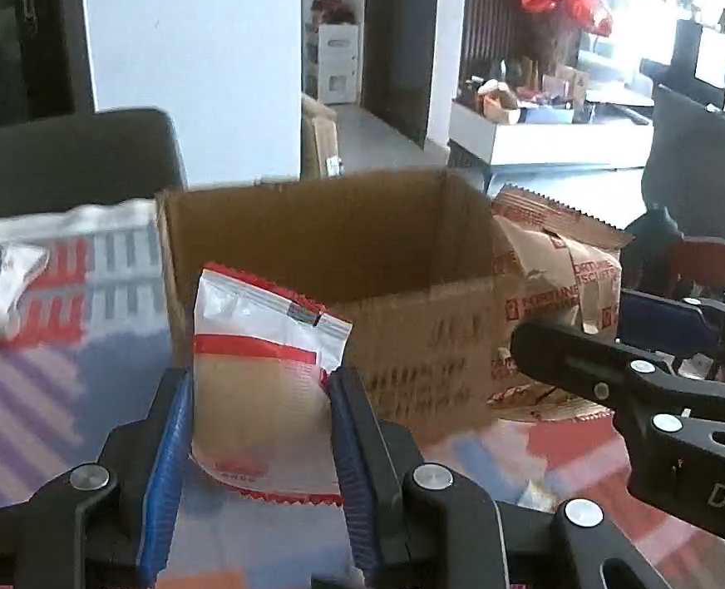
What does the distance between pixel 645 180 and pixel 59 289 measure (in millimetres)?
1610

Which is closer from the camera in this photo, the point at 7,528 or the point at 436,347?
the point at 7,528

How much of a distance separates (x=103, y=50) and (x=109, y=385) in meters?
1.105

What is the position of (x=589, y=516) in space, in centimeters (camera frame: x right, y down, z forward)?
(3.9, 3.6, 7.3)

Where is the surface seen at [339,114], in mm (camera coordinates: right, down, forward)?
(-131, -1230, 3365)

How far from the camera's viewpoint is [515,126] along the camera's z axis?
2.214 meters

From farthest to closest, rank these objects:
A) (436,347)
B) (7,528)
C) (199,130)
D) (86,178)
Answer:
1. (199,130)
2. (86,178)
3. (436,347)
4. (7,528)

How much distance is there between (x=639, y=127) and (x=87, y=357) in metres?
3.123

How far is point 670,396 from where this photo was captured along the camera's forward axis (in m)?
0.113

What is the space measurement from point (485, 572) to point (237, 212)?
321 mm

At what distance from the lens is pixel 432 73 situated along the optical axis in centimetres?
263.2

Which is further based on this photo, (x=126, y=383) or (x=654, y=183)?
(x=654, y=183)

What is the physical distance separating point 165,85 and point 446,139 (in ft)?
5.835

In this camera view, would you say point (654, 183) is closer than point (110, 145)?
No

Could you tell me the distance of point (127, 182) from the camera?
646 millimetres

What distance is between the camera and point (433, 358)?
0.298m

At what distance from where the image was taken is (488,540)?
6.9 cm

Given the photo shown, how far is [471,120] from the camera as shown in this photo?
2.329 m

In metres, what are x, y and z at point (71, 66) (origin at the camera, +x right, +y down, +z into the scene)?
(-0.736, -0.592, 1.073)

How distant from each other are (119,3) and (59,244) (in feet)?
2.960

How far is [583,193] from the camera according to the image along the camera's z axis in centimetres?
254.3

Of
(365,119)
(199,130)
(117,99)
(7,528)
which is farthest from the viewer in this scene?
(365,119)

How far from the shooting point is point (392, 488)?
0.082m
